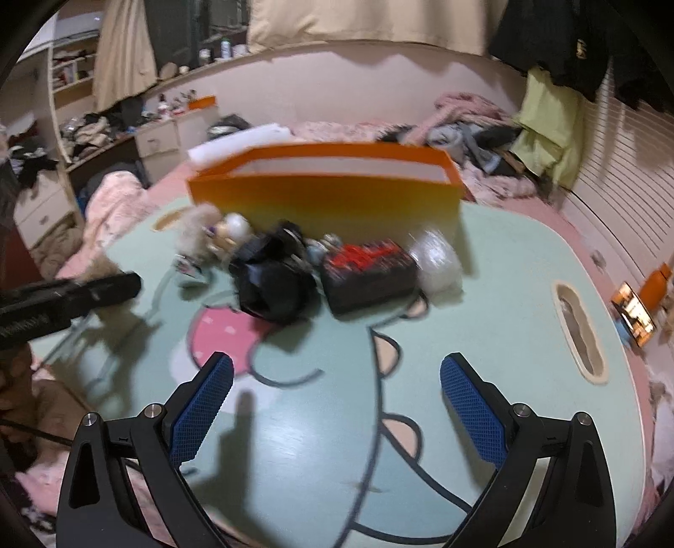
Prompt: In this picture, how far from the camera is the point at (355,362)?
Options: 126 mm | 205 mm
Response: 126 mm

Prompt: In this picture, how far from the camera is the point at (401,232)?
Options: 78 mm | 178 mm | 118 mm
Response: 178 mm

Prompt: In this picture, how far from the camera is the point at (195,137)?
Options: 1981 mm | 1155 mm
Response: 1155 mm

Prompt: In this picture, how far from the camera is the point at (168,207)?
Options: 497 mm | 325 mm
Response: 325 mm

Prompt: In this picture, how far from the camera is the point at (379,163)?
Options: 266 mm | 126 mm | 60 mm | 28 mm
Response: 266 mm

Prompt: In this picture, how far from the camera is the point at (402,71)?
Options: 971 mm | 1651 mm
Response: 971 mm

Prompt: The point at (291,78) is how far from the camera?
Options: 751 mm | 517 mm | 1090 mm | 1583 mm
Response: 1090 mm

